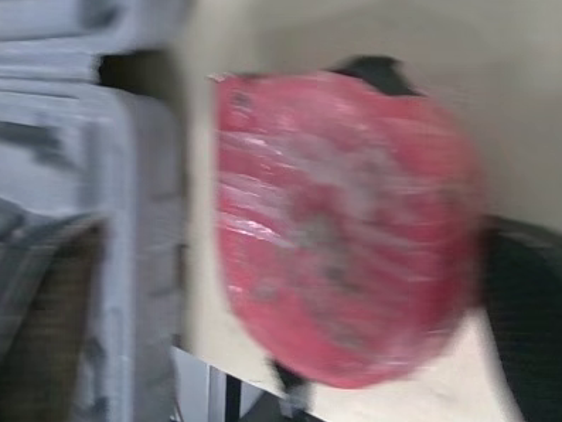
Operator: camera to the spot at pixel [486, 34] distance pls
Use millimetres.
Robot: Roughly 97mm
Operator: depth from camera for the spot at pixel [456, 17]
Use millimetres.
Robot: Roughly 100mm
Operator: How far off is the spot at pixel [31, 147] from whoever took this picture? Use millimetres.
Robot: Roughly 169mm
Operator: Estimate how far from the lens the spot at pixel [58, 238] is. Use millimetres.
Robot: Roughly 79mm
Operator: How far off is the spot at pixel [353, 357] from whoever took this picture? Use millimetres.
Robot: Roughly 96mm
Operator: Under 200mm from the camera, the spot at pixel [483, 241]? Write 1 for yes and 0 for no.
Robot: 1
Operator: how far between the spot at pixel [486, 34] and the spot at pixel [353, 357]
Use millimetres.
Robot: Roughly 59mm
Operator: Range to the spot at pixel [230, 150]? Use millimetres.
Robot: Roughly 110mm
